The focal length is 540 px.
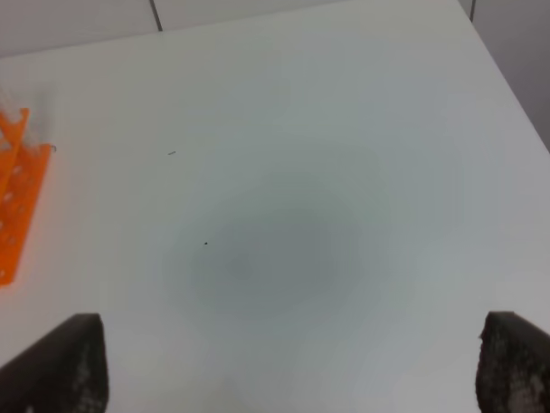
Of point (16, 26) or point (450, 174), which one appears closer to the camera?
point (450, 174)

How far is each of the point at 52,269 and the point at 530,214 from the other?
40.0 cm

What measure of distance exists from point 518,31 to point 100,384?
2.606 ft

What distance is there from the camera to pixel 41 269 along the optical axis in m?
0.471

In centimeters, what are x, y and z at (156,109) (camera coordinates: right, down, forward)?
(-12.8, -10.6, 59.5)

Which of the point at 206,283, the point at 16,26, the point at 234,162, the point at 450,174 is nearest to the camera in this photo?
the point at 206,283

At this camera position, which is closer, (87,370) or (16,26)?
(87,370)

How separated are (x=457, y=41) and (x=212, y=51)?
27.9 cm

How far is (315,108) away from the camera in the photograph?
56.5 centimetres

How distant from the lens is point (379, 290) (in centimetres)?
41.7

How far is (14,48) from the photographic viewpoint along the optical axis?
693mm

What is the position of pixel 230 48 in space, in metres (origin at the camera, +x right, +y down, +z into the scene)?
(-0.053, -0.188, 0.653)

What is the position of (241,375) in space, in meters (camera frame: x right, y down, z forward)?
(-0.024, 0.120, 0.386)

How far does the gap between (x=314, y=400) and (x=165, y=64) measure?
436 millimetres

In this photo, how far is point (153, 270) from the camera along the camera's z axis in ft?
1.494

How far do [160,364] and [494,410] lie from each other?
1.064ft

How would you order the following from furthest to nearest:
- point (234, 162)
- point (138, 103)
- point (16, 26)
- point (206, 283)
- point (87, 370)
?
point (16, 26) → point (138, 103) → point (234, 162) → point (206, 283) → point (87, 370)

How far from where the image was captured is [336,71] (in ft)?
1.972

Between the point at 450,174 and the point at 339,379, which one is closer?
the point at 339,379

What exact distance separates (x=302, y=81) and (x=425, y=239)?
0.242 m

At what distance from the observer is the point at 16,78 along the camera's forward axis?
26.22 inches

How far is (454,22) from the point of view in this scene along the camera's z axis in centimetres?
63.2

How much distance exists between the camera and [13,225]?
1.594ft
